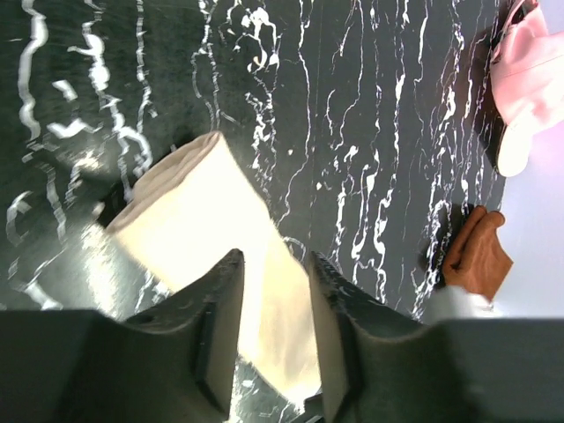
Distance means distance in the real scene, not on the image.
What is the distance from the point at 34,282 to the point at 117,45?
0.471 feet

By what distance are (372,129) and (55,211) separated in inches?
11.46

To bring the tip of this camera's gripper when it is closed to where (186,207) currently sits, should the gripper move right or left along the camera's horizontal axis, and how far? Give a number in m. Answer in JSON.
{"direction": "left", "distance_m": 0.056}

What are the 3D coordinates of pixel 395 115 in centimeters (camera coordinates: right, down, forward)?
(12.4, -11.1, 38.0)

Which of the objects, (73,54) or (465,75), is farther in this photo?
(465,75)

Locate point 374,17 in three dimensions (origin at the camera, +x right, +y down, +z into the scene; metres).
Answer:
(0.088, -0.190, 0.328)

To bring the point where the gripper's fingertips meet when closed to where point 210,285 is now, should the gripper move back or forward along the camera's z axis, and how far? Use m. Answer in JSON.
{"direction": "back", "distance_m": 0.049}

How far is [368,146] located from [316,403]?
9.82 inches

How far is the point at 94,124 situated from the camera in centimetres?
19.6

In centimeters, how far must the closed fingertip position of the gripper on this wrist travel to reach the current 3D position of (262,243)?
11.1

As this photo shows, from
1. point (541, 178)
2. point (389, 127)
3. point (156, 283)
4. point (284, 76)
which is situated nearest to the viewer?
point (156, 283)

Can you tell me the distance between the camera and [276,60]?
0.267 m

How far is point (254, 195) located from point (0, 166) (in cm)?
14.6

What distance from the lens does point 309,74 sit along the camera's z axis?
0.953 feet

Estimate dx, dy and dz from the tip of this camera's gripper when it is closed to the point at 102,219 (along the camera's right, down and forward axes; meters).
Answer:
(-0.109, -0.016, 0.060)

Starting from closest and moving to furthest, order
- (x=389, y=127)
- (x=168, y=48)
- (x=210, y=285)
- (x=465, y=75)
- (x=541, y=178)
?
(x=210, y=285)
(x=168, y=48)
(x=389, y=127)
(x=465, y=75)
(x=541, y=178)

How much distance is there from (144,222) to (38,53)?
10.1 centimetres

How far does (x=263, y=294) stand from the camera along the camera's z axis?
270 mm

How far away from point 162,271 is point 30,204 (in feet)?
0.261

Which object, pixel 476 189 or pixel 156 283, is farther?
pixel 476 189

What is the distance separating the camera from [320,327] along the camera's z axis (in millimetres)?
117

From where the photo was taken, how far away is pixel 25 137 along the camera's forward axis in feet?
0.582

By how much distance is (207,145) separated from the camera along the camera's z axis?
214 mm

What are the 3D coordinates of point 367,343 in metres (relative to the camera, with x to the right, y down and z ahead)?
(0.014, 0.022, 0.057)

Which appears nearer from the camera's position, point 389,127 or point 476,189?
point 389,127

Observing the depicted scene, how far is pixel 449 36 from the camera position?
420 millimetres

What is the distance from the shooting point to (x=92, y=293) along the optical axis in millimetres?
214
